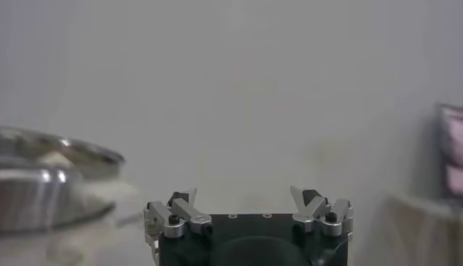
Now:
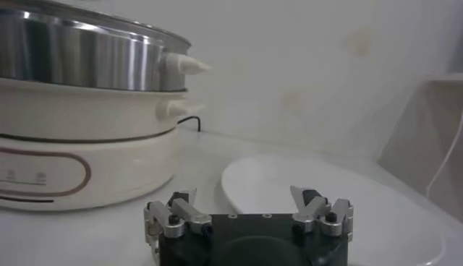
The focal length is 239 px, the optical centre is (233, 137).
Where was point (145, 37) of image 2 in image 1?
[45, 174]
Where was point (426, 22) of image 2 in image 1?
[383, 141]
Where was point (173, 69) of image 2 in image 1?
[79, 203]
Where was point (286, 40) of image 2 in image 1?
[250, 145]
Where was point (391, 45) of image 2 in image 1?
[352, 158]
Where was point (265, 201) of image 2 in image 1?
out of view
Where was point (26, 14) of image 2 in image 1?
out of view
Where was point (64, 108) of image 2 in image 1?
out of view
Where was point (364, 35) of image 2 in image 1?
[326, 146]
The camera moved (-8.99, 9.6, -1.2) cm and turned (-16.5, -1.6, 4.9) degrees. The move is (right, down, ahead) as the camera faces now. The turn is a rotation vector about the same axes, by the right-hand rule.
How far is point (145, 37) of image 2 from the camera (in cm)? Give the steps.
In image 1: (45, 174)
Lens distortion: small
Without the rotation = (45, 174) rotated by (16.5, 1.6, -4.9) degrees = (59, 120)
Parallax in x = 59 - 145 = -86 px
Pixels from centre = 59 - 233 = -174 px
Depth = (focal length * move right - pixels from centre * move ahead) / parallax = (239 * (-8.99) - (-174) * (-1.2)) / (-86) = (-2148.61 - 208.8) / (-86) = -2357.41 / (-86) = 27.4 cm
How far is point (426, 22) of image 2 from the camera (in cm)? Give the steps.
In image 1: (383, 141)
Lens distortion: small
Without the rotation = (383, 141) rotated by (16.5, 1.6, -4.9) degrees = (396, 56)
Parallax in y = 56 - 22 = 34 px
Pixels from centre = 56 - 137 = -81 px
Depth = (focal length * move down - pixels from centre * move ahead) / parallax = (239 * 9.6 - (-81) * (-1.2)) / 34 = (2294.4 - 97.2) / 34 = 2197.2 / 34 = 64.6 cm
